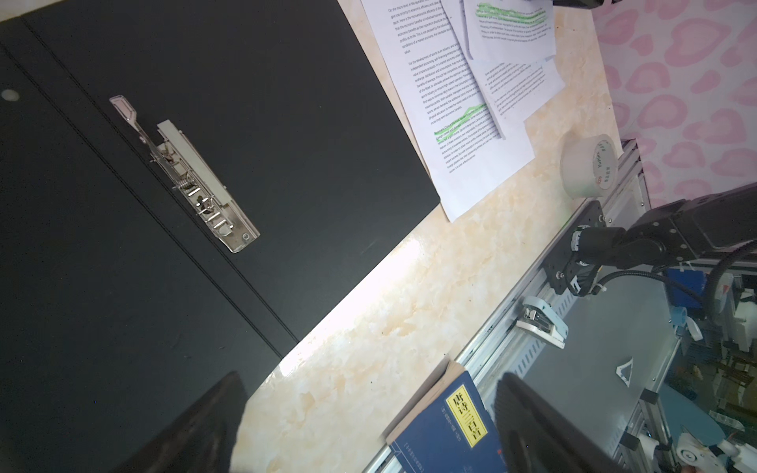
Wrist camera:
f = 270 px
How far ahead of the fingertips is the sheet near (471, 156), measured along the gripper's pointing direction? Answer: 31.9 centimetres
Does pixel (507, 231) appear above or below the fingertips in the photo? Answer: above
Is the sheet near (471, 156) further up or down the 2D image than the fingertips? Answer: up
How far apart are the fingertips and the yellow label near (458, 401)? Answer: 31.3 centimetres
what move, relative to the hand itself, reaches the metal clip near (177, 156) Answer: left 15.7 centimetres, then up 4.4 centimetres, then forward 16.7 centimetres
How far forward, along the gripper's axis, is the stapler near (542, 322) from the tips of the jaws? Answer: 24.9 centimetres
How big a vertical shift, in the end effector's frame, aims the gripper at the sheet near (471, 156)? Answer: up 1.4 centimetres
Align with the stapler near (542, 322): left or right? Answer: right
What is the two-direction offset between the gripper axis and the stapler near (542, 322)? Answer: right 27.6 centimetres, then down 21.1 centimetres
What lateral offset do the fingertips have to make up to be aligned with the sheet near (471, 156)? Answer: right 15.0 centimetres
